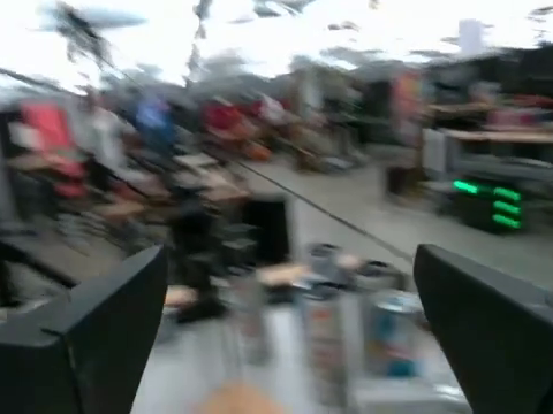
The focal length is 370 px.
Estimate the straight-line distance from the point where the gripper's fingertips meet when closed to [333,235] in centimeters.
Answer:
327.0

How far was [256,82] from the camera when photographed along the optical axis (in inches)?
179.87

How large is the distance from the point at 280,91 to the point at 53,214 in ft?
9.879

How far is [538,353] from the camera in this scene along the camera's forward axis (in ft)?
0.226

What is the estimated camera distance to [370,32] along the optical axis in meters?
4.364

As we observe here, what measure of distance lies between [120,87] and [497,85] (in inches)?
133.02

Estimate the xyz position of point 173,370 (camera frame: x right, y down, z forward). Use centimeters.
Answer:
(-16.7, 26.5, 59.0)

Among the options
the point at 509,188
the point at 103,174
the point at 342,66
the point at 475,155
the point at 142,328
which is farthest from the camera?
the point at 342,66

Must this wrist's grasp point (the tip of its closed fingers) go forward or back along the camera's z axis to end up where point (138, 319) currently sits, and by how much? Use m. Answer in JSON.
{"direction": "back", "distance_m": 0.026}

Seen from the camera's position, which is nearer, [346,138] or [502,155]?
[502,155]

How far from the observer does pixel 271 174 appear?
5.061 metres

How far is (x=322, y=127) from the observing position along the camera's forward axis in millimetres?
4794

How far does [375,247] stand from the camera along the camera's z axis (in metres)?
3.013

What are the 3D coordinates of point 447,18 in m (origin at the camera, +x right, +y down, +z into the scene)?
(1.766, -1.951, 3.916)

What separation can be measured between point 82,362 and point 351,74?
195.16 inches

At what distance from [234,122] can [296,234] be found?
6.090 ft

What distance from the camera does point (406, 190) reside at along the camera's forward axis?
4.125 m

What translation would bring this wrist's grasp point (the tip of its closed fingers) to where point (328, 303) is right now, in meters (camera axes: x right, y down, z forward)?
(0.061, 0.102, 0.359)

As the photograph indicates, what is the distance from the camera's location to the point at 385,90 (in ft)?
14.843

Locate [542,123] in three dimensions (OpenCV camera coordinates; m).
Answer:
(2.106, -0.664, 3.055)

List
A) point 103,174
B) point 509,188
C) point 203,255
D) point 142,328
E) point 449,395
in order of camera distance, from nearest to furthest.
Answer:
point 142,328 → point 449,395 → point 203,255 → point 103,174 → point 509,188

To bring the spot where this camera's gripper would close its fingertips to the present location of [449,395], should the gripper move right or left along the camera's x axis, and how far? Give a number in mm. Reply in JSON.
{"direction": "right", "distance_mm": 194}

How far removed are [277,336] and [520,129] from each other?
3.263 meters

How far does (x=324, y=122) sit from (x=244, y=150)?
1.073m

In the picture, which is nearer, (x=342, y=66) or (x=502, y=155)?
(x=502, y=155)

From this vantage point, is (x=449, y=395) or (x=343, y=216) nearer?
(x=449, y=395)

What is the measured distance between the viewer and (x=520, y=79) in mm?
3423
